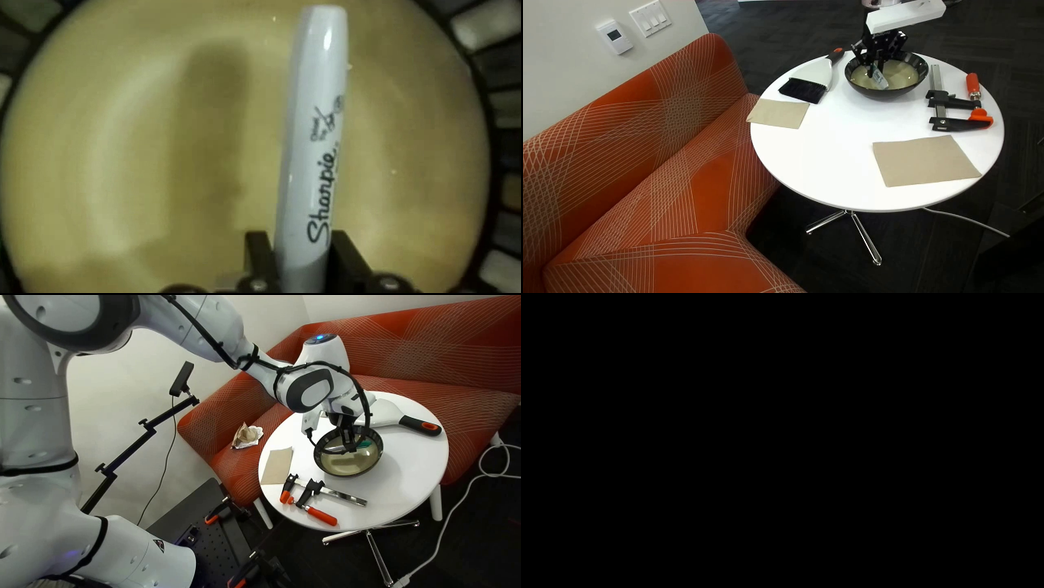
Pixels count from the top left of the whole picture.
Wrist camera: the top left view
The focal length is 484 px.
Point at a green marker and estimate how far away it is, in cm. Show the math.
Location: (311, 169)
Opposite edges: (281, 170), (337, 176)
Apparent size = √((337 − 281)² + (176 − 170)²) = 56 px
Real size ≈ 1.7 cm
Depth = focal length × real size / apparent size = 484 × 1.7 / 56 = 14.7 cm
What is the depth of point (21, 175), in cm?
15.4
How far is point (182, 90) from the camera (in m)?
0.169
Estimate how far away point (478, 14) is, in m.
0.144
